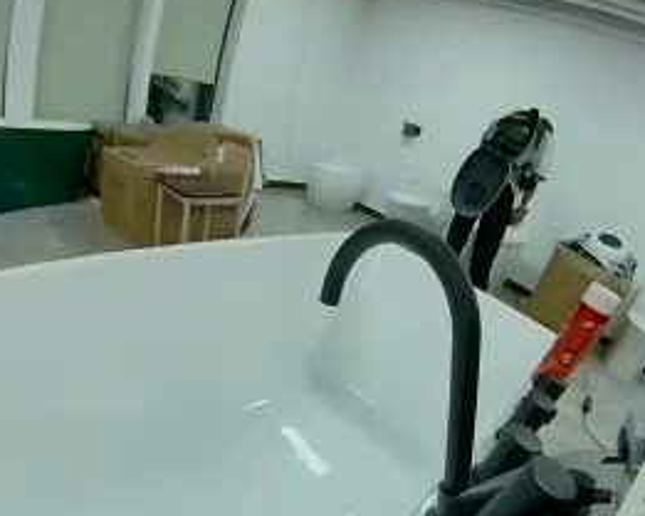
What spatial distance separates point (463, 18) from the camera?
11.177 ft

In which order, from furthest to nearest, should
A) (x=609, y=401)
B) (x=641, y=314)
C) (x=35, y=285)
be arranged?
(x=641, y=314), (x=609, y=401), (x=35, y=285)

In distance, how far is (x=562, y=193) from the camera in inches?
116.52

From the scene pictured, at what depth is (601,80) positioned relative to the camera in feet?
8.68

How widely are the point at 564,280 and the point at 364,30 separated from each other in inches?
140.59

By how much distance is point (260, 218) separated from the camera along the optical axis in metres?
3.19

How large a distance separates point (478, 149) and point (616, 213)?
141.4 cm

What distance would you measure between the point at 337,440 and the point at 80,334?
711 millimetres

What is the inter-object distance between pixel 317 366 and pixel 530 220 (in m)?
2.87

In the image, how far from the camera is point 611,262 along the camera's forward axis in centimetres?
212.5

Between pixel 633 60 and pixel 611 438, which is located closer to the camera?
pixel 611 438

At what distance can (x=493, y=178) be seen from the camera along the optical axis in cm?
238.7

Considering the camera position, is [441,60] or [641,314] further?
[441,60]

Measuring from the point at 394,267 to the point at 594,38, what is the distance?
3.22 meters

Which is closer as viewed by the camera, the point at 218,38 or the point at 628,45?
the point at 628,45

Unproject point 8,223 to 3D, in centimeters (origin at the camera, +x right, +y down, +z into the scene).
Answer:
(-194.6, -30.4, 199.0)

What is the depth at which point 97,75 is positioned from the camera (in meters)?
2.81

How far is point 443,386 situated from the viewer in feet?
3.16

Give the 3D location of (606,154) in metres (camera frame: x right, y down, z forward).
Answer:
(2.333, -0.976, 2.681)

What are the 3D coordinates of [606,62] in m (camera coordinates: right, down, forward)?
(2.318, -1.768, 2.599)

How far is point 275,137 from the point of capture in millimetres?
4173

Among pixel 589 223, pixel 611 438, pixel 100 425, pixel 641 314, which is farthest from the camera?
pixel 589 223

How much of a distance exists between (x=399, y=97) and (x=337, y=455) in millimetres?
3919
